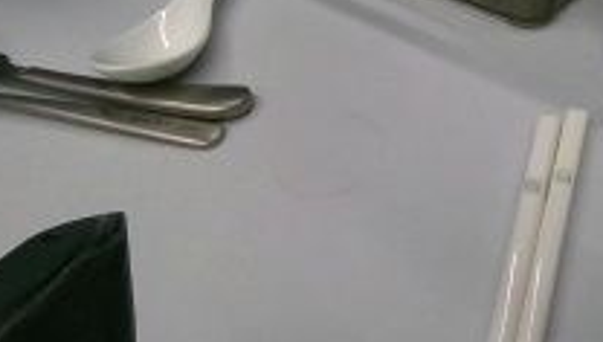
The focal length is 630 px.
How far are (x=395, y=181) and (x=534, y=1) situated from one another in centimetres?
9.1

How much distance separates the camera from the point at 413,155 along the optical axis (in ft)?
0.679

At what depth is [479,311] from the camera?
164 mm

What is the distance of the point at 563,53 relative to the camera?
0.731ft

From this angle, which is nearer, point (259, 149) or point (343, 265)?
point (343, 265)

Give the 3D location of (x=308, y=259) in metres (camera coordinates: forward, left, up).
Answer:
(0.189, -0.003, -0.027)

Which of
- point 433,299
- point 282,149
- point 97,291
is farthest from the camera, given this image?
point 282,149

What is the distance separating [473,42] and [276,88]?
3.07 inches

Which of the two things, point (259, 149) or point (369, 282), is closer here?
point (369, 282)

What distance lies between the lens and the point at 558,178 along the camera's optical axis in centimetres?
18.4

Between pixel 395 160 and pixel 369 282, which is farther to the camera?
pixel 395 160

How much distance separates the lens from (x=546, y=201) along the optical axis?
0.181 m

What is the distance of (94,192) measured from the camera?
0.230m

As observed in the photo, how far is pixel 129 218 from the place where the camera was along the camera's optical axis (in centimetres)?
21.7

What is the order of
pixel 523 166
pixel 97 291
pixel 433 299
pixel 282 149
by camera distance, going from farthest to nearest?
pixel 282 149 > pixel 523 166 > pixel 433 299 > pixel 97 291

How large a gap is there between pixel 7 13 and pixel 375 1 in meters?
0.190

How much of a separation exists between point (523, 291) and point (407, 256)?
0.034 metres

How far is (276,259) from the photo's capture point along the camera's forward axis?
191 millimetres

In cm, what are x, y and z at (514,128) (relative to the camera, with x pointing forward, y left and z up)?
(20.4, -7.1, 1.4)

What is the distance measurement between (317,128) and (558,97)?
84 mm

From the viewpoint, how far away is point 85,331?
77 millimetres

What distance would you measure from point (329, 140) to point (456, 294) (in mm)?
75

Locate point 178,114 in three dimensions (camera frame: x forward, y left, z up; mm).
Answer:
(246, 46, 21)
